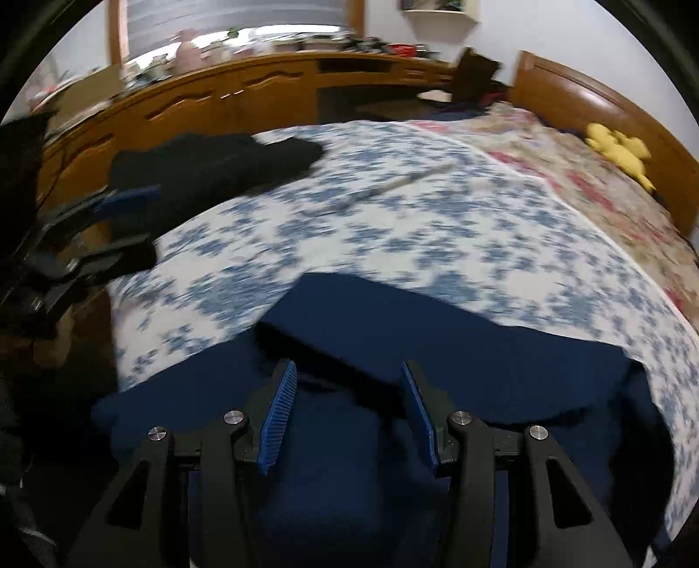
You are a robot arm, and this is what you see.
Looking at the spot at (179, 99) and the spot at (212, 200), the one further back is the spot at (179, 99).
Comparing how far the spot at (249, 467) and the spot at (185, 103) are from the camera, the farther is the spot at (185, 103).
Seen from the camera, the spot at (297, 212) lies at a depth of 28.2 centimeters.
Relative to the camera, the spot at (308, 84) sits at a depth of 81.6 centimeters.
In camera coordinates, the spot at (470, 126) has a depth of 78.7 centimeters.
